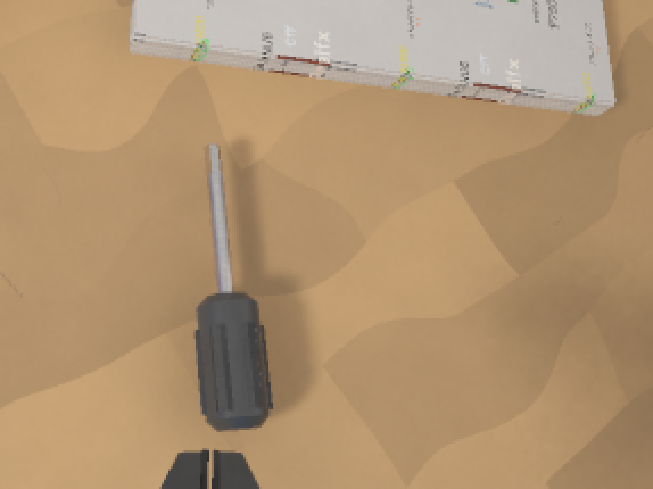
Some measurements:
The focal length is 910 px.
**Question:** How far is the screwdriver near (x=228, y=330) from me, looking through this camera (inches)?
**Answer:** 10.6 in

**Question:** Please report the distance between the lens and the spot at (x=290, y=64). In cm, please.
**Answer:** 31.4 cm

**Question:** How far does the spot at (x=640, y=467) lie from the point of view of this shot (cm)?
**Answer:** 32.8 cm

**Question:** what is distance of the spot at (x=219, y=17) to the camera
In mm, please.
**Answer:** 305 mm

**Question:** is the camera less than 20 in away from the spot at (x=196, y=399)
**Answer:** yes

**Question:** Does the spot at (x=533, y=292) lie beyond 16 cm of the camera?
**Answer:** yes

